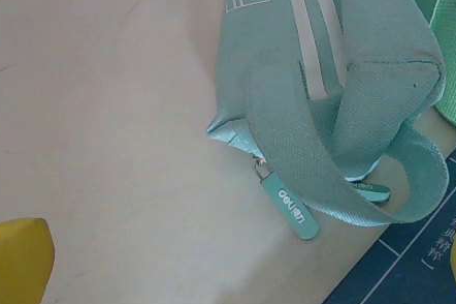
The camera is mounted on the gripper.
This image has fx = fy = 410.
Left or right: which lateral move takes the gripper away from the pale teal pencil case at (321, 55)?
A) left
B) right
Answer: A)
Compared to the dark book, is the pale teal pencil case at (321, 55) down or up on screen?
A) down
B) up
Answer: B)
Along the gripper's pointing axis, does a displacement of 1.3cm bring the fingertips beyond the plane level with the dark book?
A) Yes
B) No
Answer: B)
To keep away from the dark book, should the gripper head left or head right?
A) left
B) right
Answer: A)
